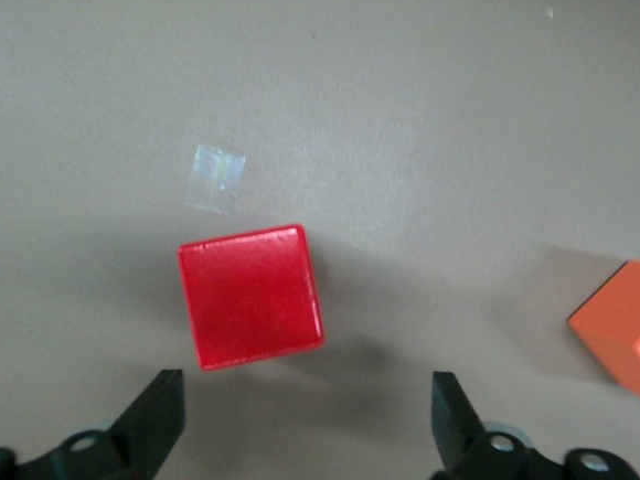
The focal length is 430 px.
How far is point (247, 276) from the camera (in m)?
0.159
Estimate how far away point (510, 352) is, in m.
0.224
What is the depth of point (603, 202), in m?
0.228
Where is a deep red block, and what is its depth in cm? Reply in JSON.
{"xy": [247, 281], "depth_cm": 15.9}
